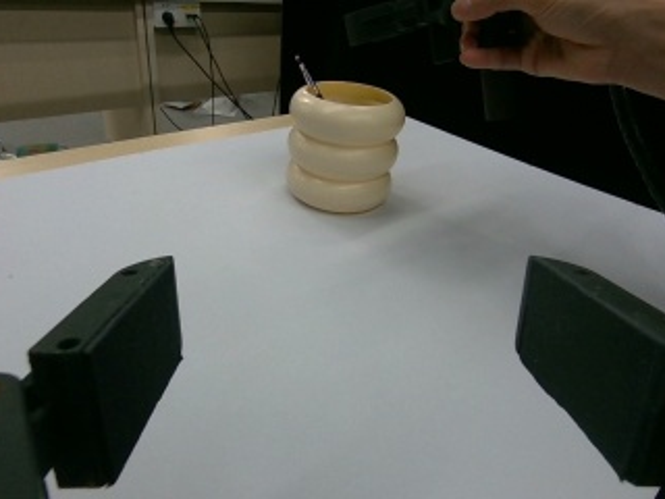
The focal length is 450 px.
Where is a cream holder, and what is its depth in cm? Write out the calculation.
Position in the image: (348, 123)
Opposite edges: (289, 144), (397, 150)
Apparent span = sqrt((397 - 289)^2 + (150 - 144)^2) = 108 px
True span ≈ 9.6 cm
Depth = focal length * true span / apparent span = 450 * 9.6 / 108 = 40.0 cm
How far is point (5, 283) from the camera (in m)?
0.298
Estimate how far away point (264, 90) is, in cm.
189.6
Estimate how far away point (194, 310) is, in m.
0.295
